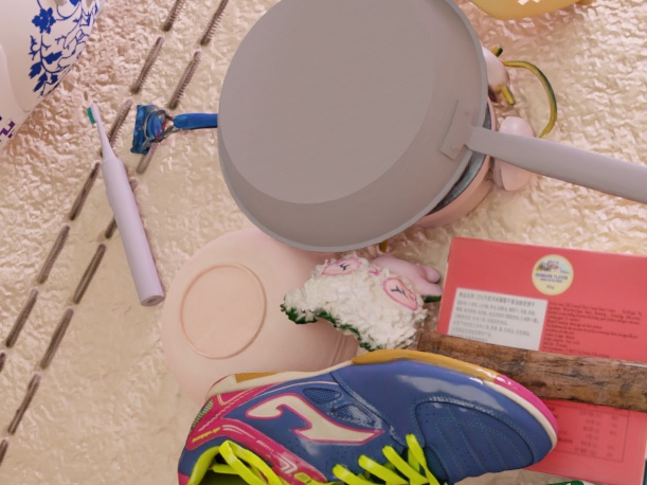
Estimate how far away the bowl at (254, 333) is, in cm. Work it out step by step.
Edge pixels: (181, 391), (357, 344)
True span ~ 12.8 cm
Apparent span = sqrt((357 - 181)**2 + (391 - 344)**2) = 182 px
Focal length ~ 970 px
Distance = focal length * true span / apparent span = 970 * 12.8 / 182 = 68.2 cm
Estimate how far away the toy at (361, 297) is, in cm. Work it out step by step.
Edge pixels: (282, 301), (437, 300)
True span ~ 10.2 cm
Apparent span = sqrt((437 - 282)**2 + (301 - 300)**2) = 155 px
Distance = focal length * true span / apparent span = 970 * 10.2 / 155 = 63.8 cm
